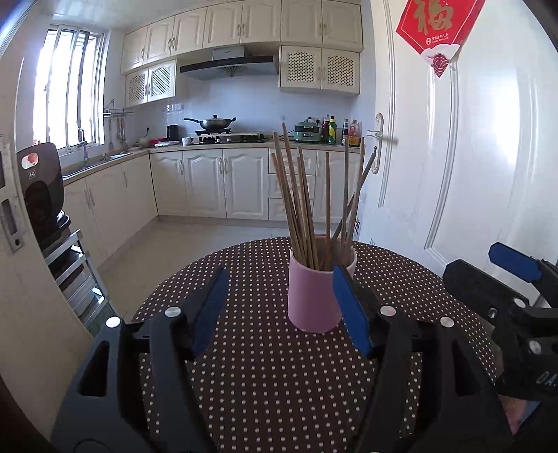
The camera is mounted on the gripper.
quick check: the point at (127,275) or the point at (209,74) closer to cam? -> point at (127,275)
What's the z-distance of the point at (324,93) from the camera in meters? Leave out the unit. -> 1.88
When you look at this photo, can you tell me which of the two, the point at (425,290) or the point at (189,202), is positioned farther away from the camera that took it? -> point at (189,202)
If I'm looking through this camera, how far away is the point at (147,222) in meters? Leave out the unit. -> 1.80
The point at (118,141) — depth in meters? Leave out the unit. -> 1.77
